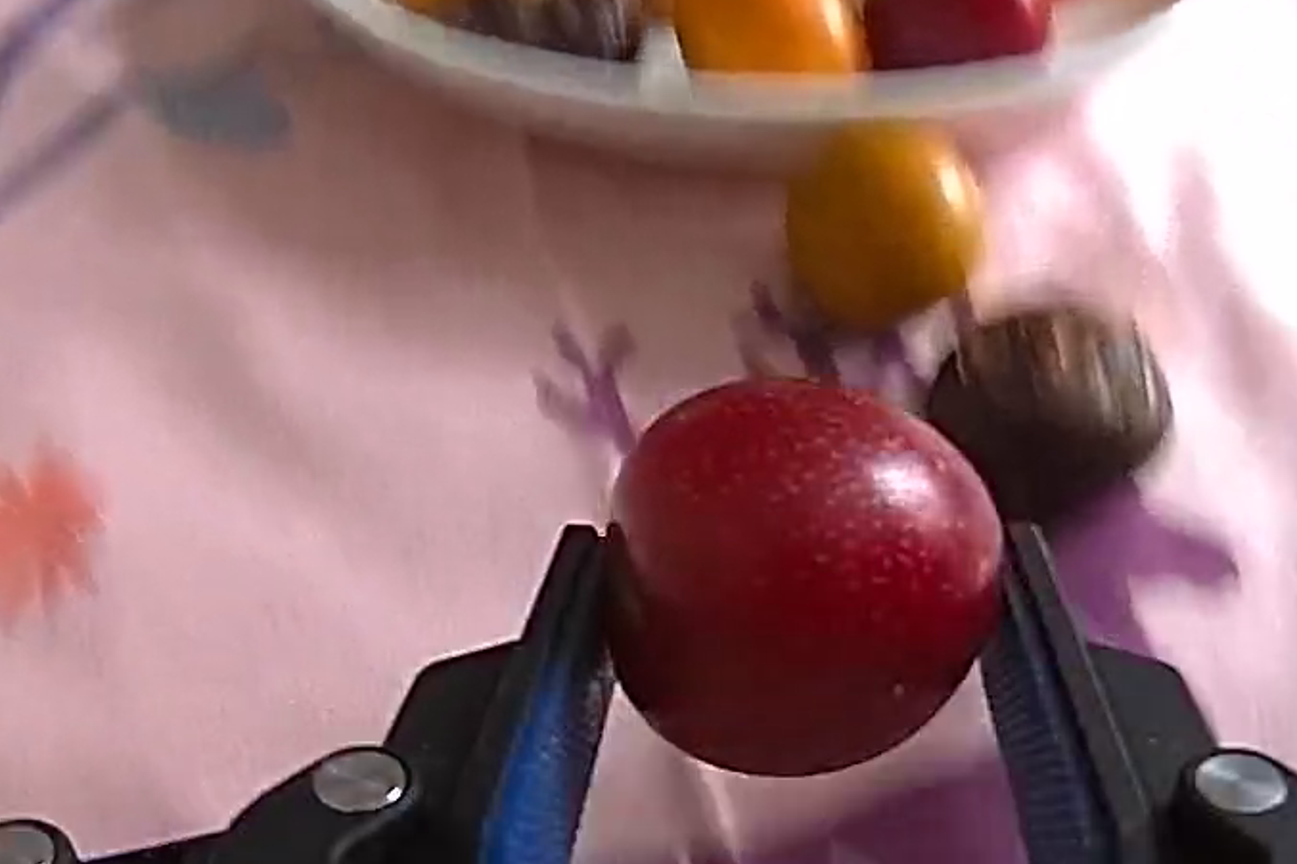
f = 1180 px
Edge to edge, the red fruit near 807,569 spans 3.5 cm.
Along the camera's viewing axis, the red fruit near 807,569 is 9.9 cm out.
